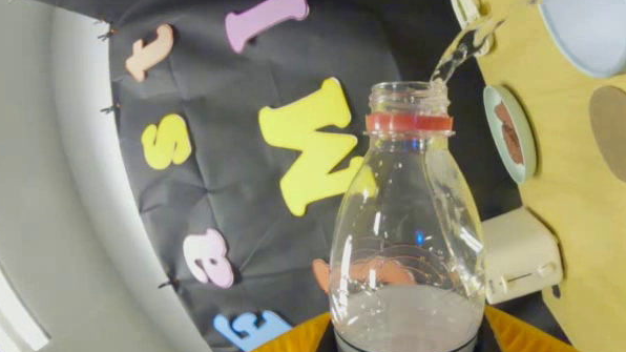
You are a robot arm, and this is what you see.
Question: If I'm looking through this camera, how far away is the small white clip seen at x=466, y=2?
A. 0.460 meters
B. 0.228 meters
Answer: A

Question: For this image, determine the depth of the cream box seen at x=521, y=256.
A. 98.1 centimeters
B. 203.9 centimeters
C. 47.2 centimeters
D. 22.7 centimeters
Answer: C

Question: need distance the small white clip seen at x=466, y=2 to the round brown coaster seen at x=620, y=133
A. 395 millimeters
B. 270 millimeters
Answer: A

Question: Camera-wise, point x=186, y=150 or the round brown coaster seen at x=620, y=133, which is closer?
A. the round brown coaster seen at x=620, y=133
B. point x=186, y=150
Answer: A

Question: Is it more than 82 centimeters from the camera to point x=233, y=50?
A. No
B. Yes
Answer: B

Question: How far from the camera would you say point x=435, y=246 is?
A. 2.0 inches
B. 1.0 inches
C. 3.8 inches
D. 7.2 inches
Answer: C

